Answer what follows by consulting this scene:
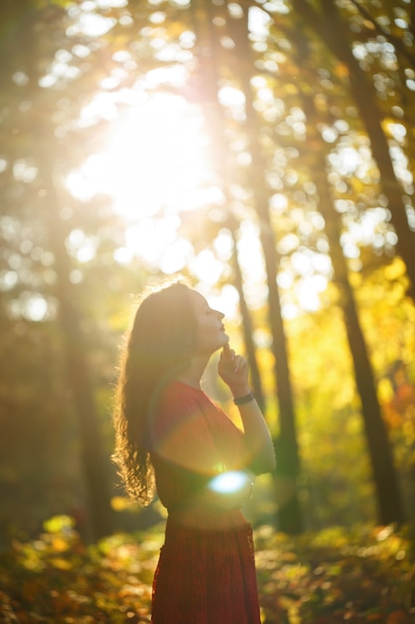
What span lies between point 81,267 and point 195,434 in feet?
59.0

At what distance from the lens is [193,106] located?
11062mm

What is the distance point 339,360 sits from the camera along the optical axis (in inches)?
721

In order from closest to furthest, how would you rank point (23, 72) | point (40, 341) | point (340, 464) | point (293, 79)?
point (293, 79)
point (23, 72)
point (40, 341)
point (340, 464)

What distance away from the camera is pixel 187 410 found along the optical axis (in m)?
3.70

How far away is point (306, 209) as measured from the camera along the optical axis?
11.5 m

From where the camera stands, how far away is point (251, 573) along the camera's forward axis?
3807mm

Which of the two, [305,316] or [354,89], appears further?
[305,316]

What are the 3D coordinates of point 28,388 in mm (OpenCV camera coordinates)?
(-6283, 2670, 26109)

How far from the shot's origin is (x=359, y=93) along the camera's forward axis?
7184 mm

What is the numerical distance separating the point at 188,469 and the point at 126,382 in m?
0.64

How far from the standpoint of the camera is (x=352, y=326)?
11.7 meters

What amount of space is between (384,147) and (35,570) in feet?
20.1

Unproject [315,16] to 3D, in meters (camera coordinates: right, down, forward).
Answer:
(1.01, -2.75, 6.93)

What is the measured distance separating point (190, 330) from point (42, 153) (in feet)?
32.1

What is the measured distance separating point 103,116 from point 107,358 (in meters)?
13.8

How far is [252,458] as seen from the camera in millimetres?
3822

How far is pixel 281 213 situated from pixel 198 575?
9996 mm

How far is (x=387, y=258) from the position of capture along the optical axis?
37.6 feet

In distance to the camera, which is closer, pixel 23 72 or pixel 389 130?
pixel 389 130

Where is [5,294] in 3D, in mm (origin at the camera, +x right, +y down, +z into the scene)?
(-5844, -504, 21531)

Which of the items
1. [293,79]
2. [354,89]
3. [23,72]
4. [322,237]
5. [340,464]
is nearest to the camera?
[354,89]
